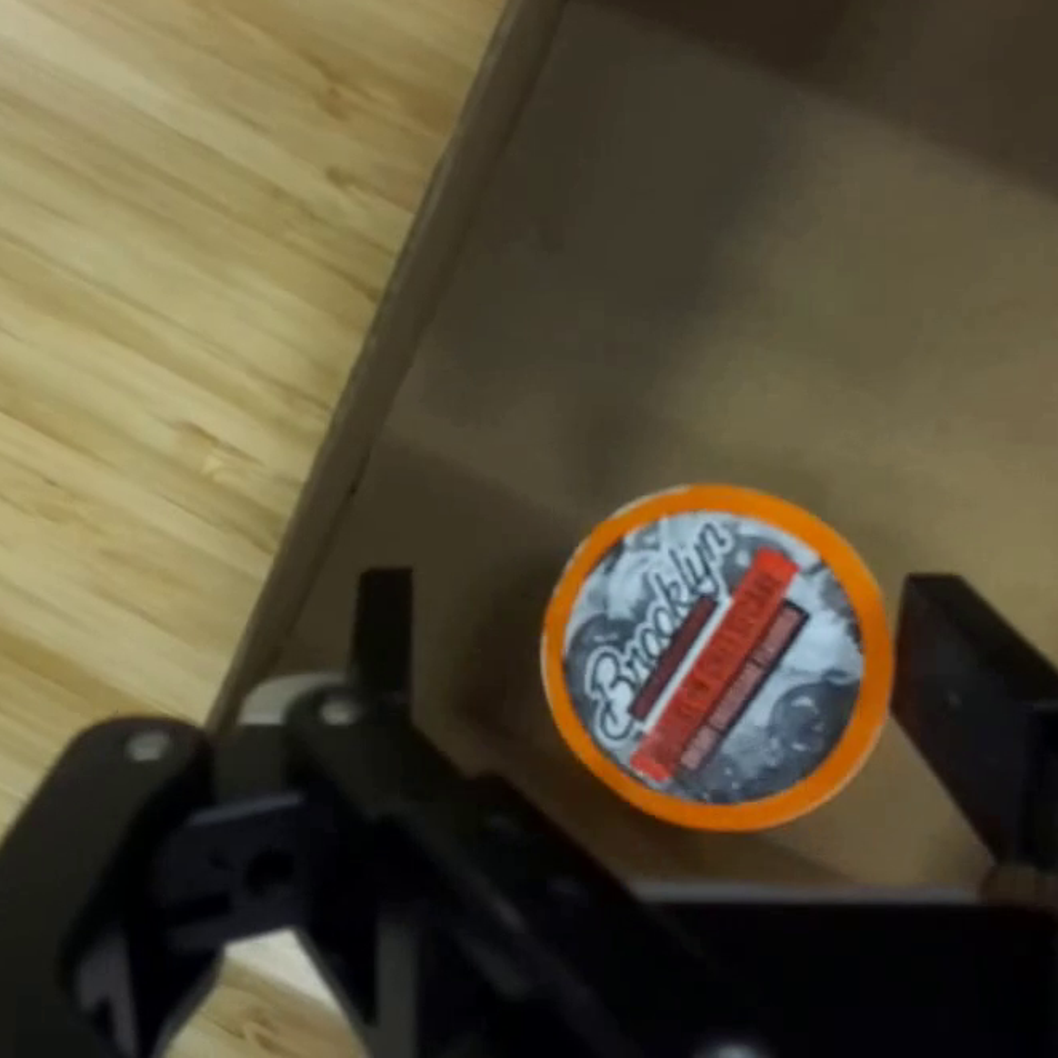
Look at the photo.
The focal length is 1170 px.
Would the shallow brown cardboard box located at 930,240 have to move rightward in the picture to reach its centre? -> No
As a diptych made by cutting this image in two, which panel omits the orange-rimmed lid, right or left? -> Left
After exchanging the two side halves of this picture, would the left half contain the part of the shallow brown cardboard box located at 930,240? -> Yes
